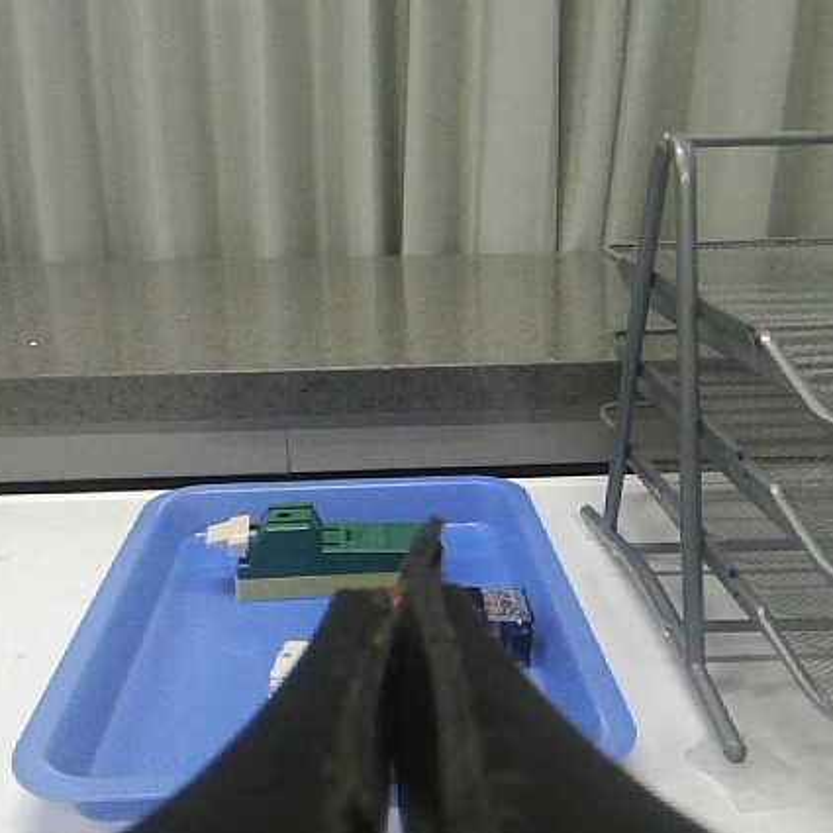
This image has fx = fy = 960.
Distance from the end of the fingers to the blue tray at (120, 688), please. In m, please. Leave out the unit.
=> 0.389
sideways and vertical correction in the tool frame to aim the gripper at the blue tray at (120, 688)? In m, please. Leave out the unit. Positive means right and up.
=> (-0.128, -0.210)
